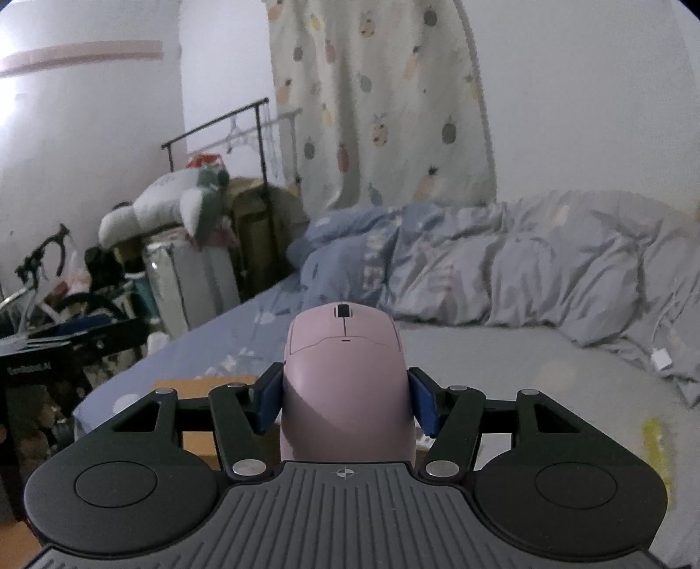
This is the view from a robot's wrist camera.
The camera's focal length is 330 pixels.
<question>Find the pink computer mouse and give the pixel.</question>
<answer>(346,372)</answer>
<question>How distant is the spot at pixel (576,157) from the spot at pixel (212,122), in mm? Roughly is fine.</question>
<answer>1637 millimeters</answer>
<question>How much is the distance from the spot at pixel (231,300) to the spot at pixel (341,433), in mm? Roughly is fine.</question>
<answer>1372 millimeters</answer>
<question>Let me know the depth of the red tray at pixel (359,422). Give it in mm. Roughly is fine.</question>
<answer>I don't see the red tray anywhere in the frame.</answer>
